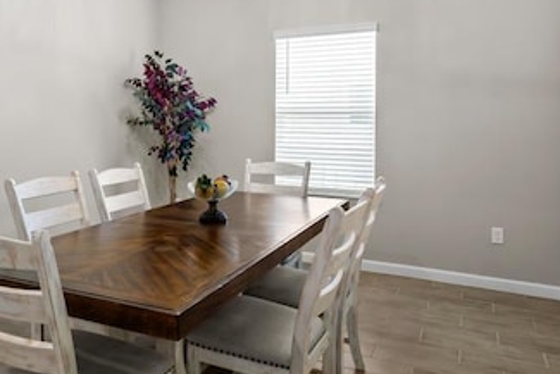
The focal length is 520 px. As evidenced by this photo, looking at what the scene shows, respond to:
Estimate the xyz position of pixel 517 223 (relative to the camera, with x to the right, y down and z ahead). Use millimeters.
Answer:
(1657, 228, 4140)

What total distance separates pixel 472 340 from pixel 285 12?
288 cm

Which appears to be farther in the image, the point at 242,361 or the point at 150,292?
the point at 242,361

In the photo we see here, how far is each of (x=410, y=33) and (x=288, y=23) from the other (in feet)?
3.35

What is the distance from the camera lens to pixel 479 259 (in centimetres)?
426

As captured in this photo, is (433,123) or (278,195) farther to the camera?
(433,123)

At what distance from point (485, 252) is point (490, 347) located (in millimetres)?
1171

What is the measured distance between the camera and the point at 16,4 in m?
3.31

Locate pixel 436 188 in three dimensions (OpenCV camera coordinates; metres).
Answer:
(1.17, -0.01, 4.31)

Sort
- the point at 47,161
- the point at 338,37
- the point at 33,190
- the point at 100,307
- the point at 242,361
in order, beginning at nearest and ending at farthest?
the point at 100,307, the point at 242,361, the point at 33,190, the point at 47,161, the point at 338,37

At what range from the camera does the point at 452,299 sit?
3.96m

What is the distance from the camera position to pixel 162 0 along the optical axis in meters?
4.96

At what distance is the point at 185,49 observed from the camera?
16.2 feet

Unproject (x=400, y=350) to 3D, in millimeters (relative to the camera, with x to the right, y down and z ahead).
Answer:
(610, 852, 3058)

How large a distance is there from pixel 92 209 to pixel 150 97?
3.71 ft

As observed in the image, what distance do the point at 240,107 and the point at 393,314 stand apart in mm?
2238

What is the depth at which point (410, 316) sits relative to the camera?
3583 mm

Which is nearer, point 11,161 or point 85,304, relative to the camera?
point 85,304

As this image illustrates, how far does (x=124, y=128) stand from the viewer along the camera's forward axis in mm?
4622

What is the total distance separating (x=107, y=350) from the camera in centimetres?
174

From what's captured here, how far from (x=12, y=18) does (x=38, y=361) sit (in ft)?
9.31

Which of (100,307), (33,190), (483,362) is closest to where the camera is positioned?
(100,307)

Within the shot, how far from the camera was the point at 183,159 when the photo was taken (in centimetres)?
475
